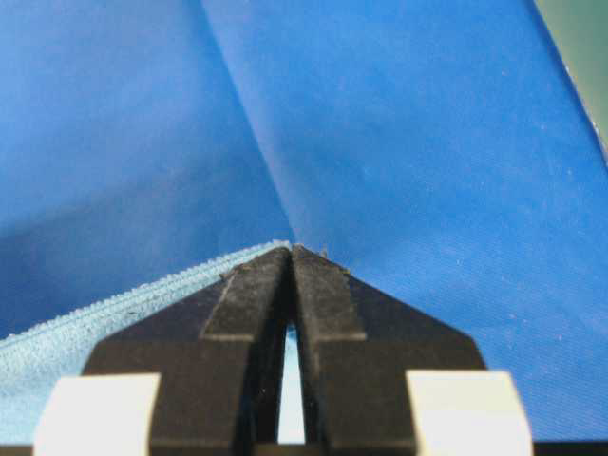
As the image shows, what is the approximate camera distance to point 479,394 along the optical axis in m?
0.08

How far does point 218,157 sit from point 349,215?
0.06 meters

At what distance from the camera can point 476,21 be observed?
0.971 ft

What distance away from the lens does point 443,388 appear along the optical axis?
0.08m

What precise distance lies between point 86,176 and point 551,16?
0.24m

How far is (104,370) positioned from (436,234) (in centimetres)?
20.8

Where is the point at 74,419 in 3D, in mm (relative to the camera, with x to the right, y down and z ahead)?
(-27, 22, 74)

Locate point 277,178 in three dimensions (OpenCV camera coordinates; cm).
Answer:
(-0.9, -2.5, 26.2)

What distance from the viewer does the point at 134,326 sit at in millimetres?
92

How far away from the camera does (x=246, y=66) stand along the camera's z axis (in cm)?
27.2

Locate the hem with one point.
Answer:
(143, 290)

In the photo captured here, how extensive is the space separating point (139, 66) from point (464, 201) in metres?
0.15

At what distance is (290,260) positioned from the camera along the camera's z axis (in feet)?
0.47

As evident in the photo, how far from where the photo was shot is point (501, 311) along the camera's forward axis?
0.869 ft

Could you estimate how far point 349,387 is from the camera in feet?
0.26
